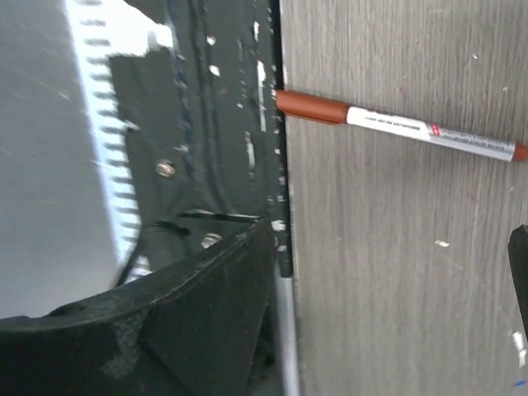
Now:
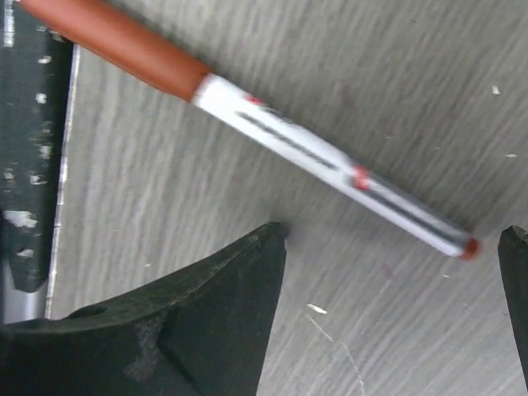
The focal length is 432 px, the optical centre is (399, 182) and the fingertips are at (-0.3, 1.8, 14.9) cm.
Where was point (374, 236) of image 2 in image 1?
[453, 171]
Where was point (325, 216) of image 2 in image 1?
[420, 167]
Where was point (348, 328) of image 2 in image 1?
[468, 255]
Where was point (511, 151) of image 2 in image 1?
[503, 86]
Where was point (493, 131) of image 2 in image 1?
[486, 79]
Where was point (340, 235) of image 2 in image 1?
[433, 178]
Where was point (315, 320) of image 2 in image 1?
[445, 254]
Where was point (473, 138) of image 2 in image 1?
[478, 88]
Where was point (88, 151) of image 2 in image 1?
[299, 172]
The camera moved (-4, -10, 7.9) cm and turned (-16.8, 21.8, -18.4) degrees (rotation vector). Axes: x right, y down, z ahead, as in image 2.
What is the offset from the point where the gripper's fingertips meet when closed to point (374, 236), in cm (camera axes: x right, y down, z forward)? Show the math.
In image 1: (453, 171)
Lens distortion: small
Corrected for the turn = (453, 171) rotated by (16.8, -21.8, 18.4) degrees = (309, 30)
Disparity in y = 30 - 236 = -206 px
Pixels from centre = 30 - 182 = -152 px
Depth = (focal length * move down - pixels from centre * move ahead) / disparity = (432 * (-10) - (-152) * 7.9) / (-206) = (-4320 - (-1200.8)) / (-206) = -3119.2 / (-206) = 15.1 cm
Right of the camera = (x - centre x) * depth / focal length = (374 - 399) * 15.1 / 432 = -0.9 cm
Down from the camera = (y - centre y) * depth / focal length = (236 - 182) * 15.1 / 432 = 1.9 cm
From the fingertips = (right, down, depth) - fingertips = (-0.9, 1.9, 15.1) - (-0.3, 1.8, 14.9) = (-0.6, 0.1, 0.2) cm
Would the fingertips close on that exact spot? yes
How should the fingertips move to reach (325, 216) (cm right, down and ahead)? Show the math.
In image 1: (420, 167)
Lens distortion: small
Corrected for the turn = (420, 167) rotated by (16.8, -21.8, 18.4) degrees = (275, 11)
Disparity in y = 11 - 216 = -205 px
Pixels from centre = 11 - 182 = -171 px
Depth = (focal length * move down - pixels from centre * move ahead) / disparity = (432 * (-10) - (-171) * 7.9) / (-205) = (-4320 - (-1350.9)) / (-205) = -2969.1 / (-205) = 14.5 cm
Right of the camera = (x - centre x) * depth / focal length = (325 - 399) * 14.5 / 432 = -2.5 cm
Down from the camera = (y - centre y) * depth / focal length = (216 - 182) * 14.5 / 432 = 1.1 cm
From the fingertips = (right, down, depth) - fingertips = (-2.5, 1.1, 14.5) - (-0.3, 1.8, 14.9) = (-2.2, -0.7, -0.4) cm
Would the fingertips close on that exact spot? maybe
